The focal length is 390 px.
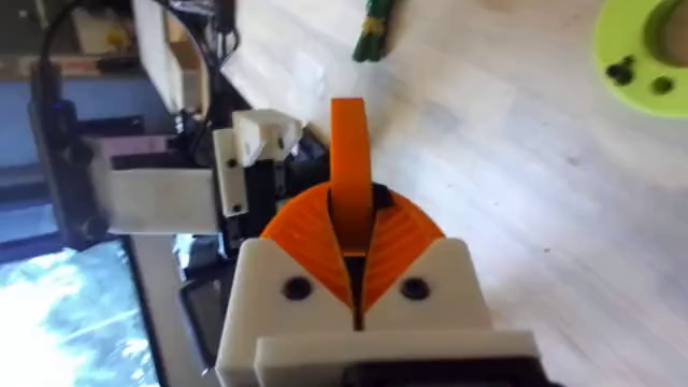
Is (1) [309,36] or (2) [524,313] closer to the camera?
(2) [524,313]

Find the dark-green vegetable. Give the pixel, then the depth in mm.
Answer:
(374, 26), 408 mm

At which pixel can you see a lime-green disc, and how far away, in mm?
(645,48), 212 mm

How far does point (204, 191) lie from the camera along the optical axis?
0.34 m

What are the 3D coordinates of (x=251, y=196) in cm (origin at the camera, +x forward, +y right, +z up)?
(34.0, -8.4, -0.7)

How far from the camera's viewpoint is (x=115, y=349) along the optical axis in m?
2.38

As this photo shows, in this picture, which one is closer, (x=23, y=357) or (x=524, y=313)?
(x=524, y=313)

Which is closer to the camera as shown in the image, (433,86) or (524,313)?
(524,313)

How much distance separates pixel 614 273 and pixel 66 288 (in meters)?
3.13

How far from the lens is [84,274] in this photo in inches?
104.42

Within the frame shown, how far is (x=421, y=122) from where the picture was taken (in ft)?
1.29

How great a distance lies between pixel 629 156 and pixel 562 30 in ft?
0.31

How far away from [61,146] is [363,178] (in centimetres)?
26.1

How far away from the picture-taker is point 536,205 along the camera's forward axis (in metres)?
0.30

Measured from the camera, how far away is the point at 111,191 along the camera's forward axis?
32.4 centimetres

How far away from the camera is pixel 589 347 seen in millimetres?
283

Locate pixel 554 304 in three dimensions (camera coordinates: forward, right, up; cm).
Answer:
(30.2, 15.8, -9.0)

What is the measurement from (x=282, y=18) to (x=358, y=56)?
25.7 cm

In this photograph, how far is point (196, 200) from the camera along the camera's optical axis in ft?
1.11
